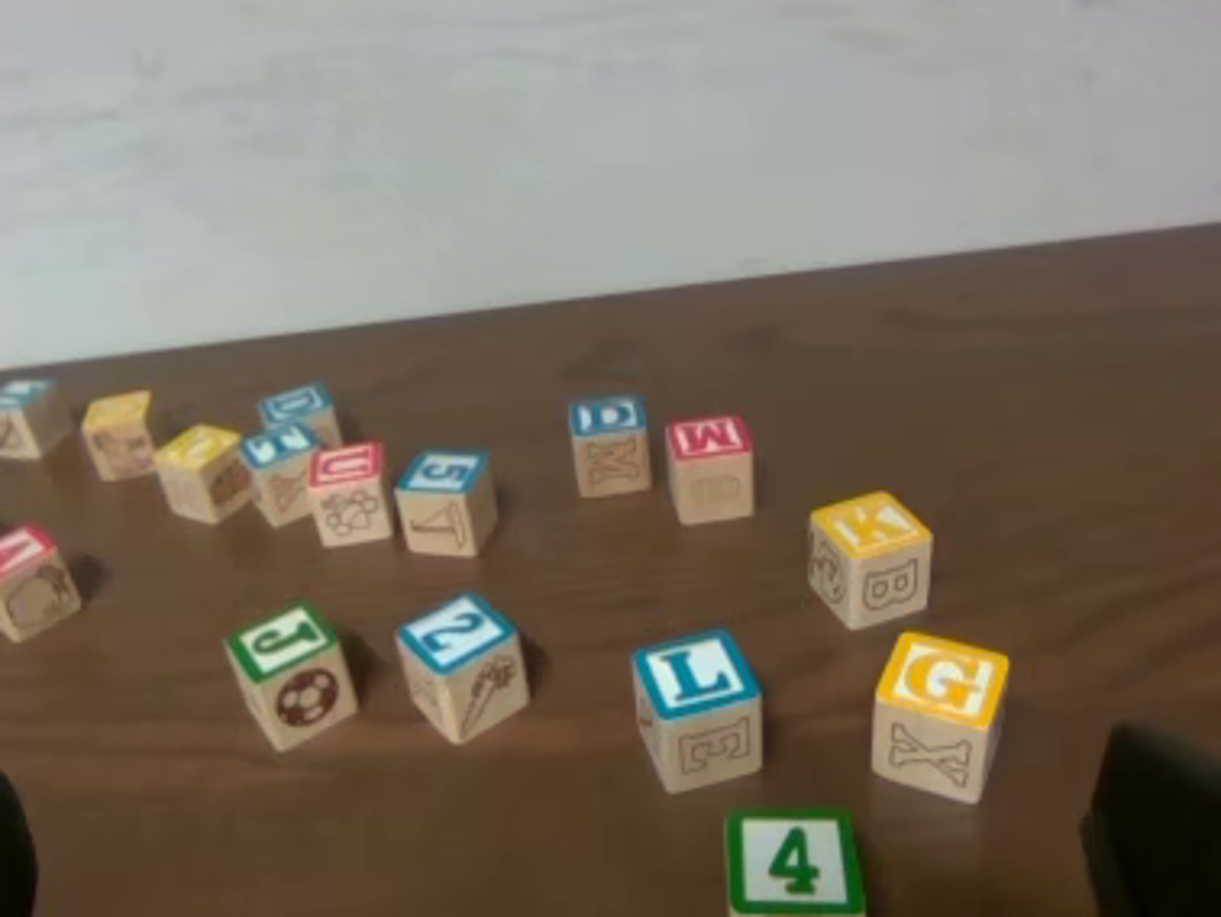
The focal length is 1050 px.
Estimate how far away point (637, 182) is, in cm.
59.2
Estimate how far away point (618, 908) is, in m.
0.275
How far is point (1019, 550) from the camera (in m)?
0.377
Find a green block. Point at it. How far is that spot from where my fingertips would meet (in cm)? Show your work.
Where the fingertips would meet: pixel (530, 847), depth ~ 9.5 cm
Green block: pixel (289, 634), depth ~ 34.3 cm
Ahead = object depth - fingertip depth = 34.3 - 9.5 = 24.8 cm
Right of the fingertips ~ -7.9 cm
Down from the fingertips ~ 2.1 cm
Straight-line distance = sqrt(ahead**2 + right**2 + down**2) = sqrt(24.8**2 + (-7.9)**2 + 2.1**2) = 26.1 cm
